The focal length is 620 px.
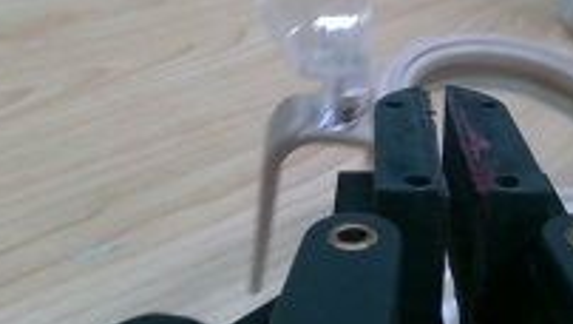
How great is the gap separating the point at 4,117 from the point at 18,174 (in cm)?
4.1

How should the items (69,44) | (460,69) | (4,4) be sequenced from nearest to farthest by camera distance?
1. (460,69)
2. (69,44)
3. (4,4)

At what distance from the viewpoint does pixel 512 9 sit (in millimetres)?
406

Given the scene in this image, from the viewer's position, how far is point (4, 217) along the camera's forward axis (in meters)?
0.251

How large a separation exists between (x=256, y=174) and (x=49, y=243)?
0.082 metres

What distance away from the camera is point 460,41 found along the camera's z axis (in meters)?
0.182

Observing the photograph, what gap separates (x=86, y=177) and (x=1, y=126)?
54 millimetres

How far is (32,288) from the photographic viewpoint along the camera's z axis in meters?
0.227

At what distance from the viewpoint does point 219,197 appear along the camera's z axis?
0.857 ft

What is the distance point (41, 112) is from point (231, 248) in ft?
0.400

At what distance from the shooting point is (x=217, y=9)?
38.2cm

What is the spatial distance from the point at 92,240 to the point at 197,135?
2.75 inches

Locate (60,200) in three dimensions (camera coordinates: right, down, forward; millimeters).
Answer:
(-87, 14, 258)

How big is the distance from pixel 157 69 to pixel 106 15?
0.215ft

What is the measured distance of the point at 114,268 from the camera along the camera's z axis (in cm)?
23.3

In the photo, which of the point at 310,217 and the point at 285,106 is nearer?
the point at 285,106

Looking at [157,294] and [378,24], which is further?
[378,24]

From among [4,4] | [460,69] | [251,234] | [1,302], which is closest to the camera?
[460,69]

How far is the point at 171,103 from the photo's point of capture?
0.308 meters

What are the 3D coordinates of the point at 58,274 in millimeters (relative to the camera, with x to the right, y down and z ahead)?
(-78, 38, 231)

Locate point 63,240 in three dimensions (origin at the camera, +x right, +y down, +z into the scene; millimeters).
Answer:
(-80, 28, 243)

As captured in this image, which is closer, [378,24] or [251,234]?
[251,234]

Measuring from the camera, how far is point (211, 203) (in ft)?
0.851
